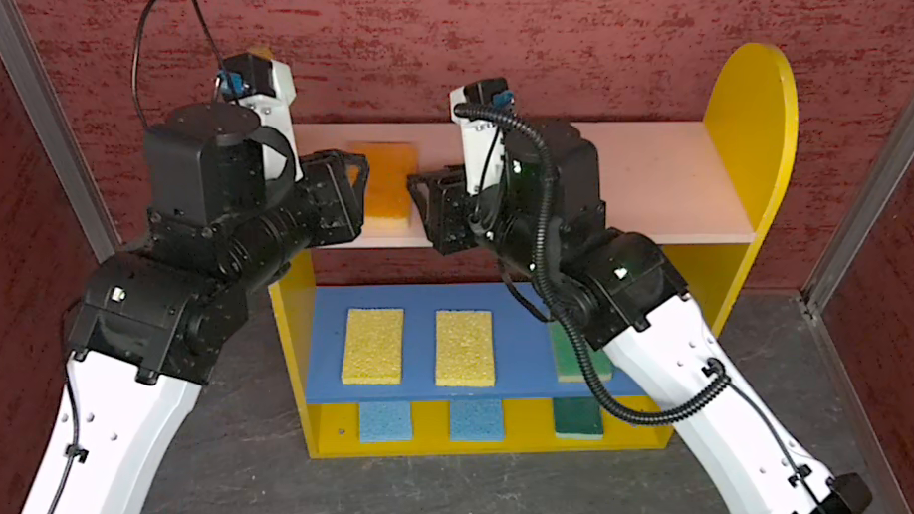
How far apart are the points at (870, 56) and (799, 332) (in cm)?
43.3
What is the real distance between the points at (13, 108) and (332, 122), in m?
0.417
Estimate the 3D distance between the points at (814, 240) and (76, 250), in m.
1.193
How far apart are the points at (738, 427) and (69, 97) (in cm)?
96.2
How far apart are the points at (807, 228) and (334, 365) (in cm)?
80.5
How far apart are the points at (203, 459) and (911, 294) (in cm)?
104.3
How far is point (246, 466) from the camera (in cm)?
101.9
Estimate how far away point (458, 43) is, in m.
0.926
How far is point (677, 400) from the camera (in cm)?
54.9
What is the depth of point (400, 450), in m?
1.023
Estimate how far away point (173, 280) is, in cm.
42.5
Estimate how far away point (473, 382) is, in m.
0.925
